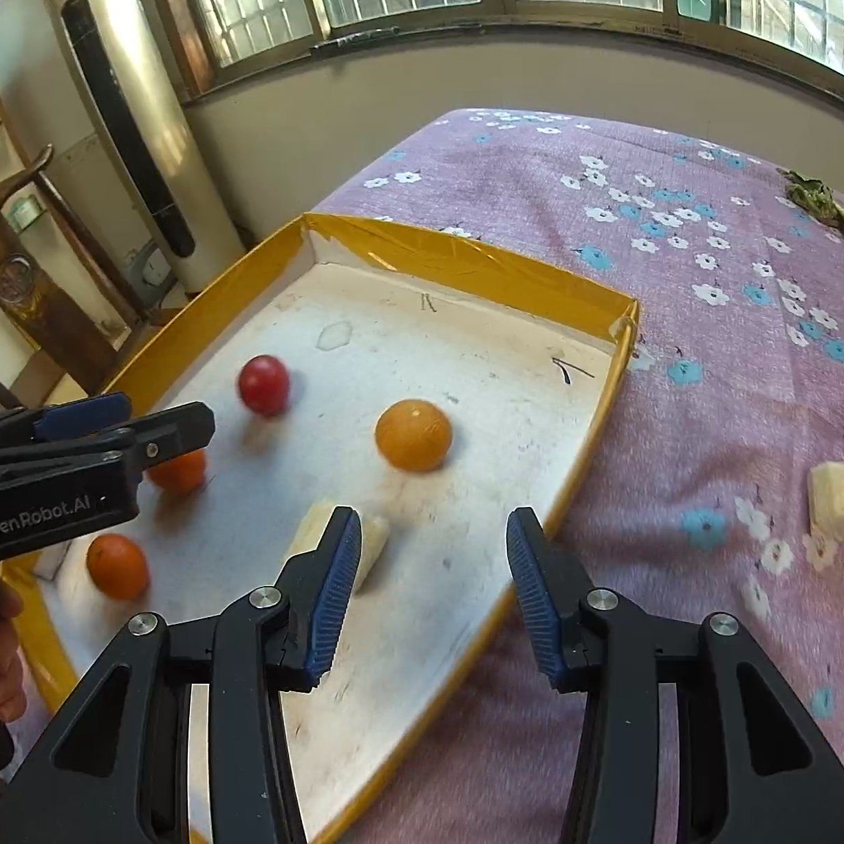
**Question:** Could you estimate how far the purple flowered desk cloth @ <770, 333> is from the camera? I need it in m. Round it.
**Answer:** 0.20 meters

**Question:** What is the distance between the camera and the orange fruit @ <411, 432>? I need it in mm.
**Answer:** 170 millimeters

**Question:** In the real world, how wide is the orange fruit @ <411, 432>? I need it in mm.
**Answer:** 31 millimeters

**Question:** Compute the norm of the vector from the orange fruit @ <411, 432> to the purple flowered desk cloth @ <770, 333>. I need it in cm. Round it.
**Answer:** 23 centimeters

